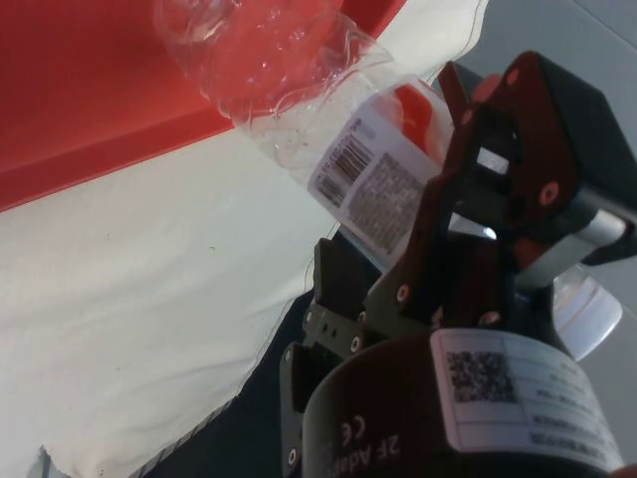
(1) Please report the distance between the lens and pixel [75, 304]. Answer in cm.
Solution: I'd say 42.3 centimetres.
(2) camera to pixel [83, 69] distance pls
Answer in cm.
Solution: About 26.4 centimetres.
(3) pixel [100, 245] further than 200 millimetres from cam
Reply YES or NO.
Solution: YES.
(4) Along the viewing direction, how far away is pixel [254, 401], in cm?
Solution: The depth is 120.8 centimetres.
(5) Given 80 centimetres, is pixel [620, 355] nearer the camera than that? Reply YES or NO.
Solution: NO.
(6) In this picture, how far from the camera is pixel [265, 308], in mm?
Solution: It's roughly 839 millimetres from the lens.
